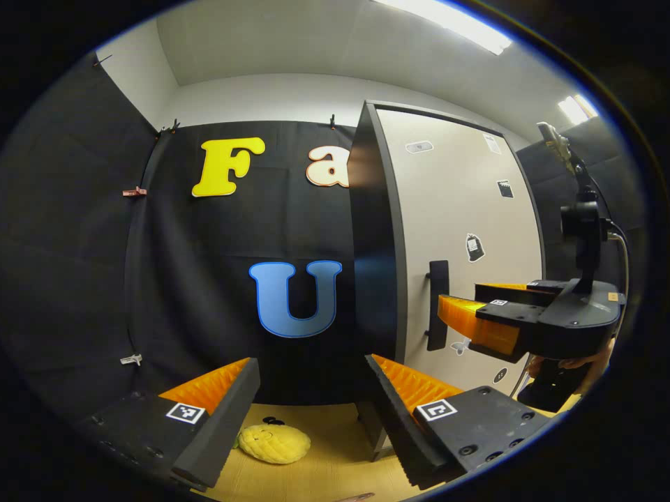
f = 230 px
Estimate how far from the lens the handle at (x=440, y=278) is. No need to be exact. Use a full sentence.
The handle at (x=440, y=278) lies at roughly 0.30 m from the camera.
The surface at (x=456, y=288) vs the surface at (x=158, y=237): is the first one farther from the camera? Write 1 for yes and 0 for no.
0
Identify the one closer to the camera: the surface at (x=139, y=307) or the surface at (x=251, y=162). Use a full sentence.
The nearer to the camera, of the surface at (x=139, y=307) and the surface at (x=251, y=162), is the surface at (x=139, y=307).
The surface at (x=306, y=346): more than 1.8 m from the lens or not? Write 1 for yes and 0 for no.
0
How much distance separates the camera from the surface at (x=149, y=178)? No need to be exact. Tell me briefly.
The surface at (x=149, y=178) is at a depth of 0.69 m.
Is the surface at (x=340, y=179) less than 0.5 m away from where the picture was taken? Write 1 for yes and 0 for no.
0
